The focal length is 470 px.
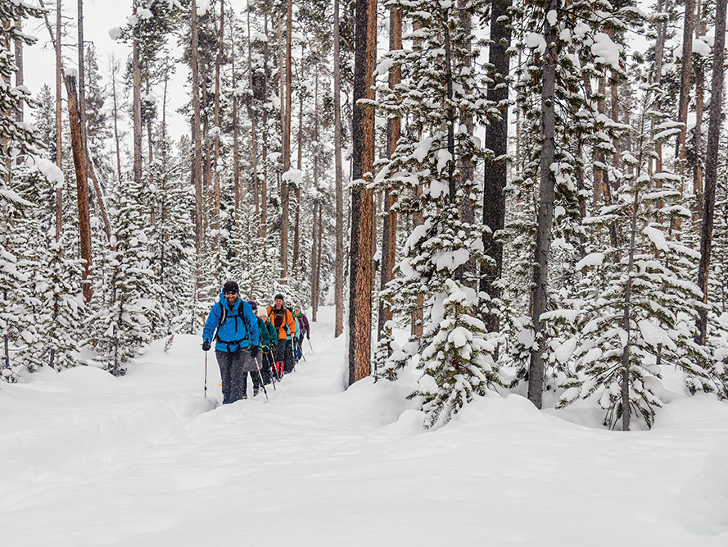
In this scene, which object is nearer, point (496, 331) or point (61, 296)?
point (496, 331)

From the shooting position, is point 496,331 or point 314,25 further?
point 314,25

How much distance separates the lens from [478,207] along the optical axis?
905 cm

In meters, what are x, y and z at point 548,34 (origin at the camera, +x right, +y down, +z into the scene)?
(2.58, -3.34, 6.60)

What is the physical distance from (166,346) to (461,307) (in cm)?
1130

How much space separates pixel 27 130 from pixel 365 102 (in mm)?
5421

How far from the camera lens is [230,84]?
29224 mm

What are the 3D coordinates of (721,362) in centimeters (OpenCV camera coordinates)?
(647, 160, 851)

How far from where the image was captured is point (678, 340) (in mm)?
6334

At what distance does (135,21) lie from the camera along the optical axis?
19.0 metres

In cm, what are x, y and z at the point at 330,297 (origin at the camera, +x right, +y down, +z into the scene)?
(-435, 308, 6096)

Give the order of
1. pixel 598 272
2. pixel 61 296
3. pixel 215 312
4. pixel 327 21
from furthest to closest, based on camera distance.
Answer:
pixel 327 21, pixel 61 296, pixel 215 312, pixel 598 272

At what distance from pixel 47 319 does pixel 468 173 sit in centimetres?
1007

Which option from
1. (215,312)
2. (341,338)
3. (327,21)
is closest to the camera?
(215,312)

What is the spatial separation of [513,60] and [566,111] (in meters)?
1.96

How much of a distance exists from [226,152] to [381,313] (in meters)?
22.3

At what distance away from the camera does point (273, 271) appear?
27.9 m

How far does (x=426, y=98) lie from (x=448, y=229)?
2.21 m

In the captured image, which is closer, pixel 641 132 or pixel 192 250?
pixel 641 132

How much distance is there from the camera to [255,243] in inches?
986

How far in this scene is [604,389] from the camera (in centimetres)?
616

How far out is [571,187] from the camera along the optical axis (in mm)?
6987

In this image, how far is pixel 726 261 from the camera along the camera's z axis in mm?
23751
